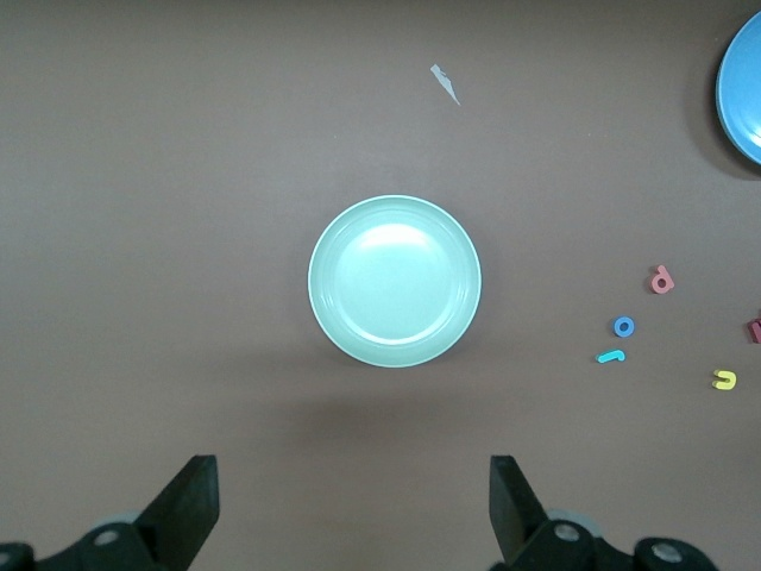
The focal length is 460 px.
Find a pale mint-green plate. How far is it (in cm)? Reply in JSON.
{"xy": [395, 270], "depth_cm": 54.6}
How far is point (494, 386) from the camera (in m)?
0.566
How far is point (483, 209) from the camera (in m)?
0.548
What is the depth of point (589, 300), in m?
0.561
